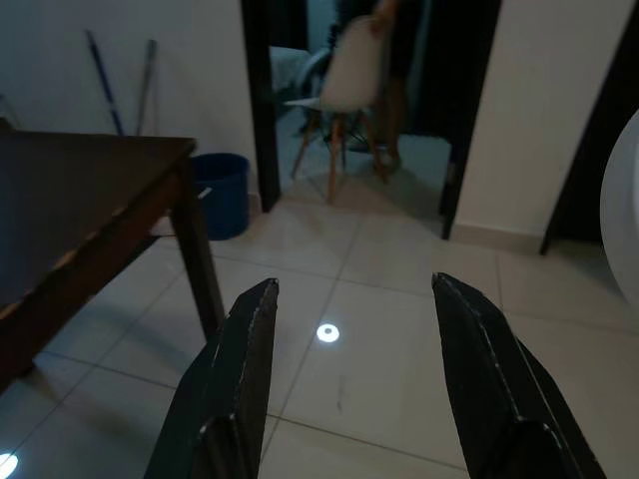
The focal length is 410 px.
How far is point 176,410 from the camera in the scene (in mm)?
71

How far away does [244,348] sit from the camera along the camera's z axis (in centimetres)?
7.6

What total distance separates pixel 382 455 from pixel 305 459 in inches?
6.61

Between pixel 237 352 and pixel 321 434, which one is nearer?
pixel 237 352

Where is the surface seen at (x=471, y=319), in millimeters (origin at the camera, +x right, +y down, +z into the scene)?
(30, 17, 85)

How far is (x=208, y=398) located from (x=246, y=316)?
0.82 inches

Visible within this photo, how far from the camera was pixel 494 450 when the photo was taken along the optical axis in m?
0.071

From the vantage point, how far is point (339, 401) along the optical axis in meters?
0.988

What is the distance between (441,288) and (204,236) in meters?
0.654

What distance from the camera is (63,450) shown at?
0.877m

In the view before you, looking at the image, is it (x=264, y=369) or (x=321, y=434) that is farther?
(x=321, y=434)

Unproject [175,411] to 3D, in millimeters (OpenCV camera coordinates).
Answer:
(-26, 30, 71)

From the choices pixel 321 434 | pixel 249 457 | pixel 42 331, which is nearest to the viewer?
pixel 249 457

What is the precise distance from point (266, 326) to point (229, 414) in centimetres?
2.8

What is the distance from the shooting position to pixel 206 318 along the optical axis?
0.808 m

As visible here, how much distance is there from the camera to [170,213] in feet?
2.228

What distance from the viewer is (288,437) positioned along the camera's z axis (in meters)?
0.911

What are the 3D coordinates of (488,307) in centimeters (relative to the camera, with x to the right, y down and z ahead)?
(3.6, 1.5, 8.9)

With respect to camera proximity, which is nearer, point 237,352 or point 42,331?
point 237,352

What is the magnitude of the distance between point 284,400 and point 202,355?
3.210ft

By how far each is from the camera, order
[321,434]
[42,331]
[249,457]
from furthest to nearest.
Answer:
[321,434]
[42,331]
[249,457]

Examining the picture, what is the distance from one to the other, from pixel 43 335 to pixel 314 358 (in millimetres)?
774

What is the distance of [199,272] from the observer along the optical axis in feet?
2.462
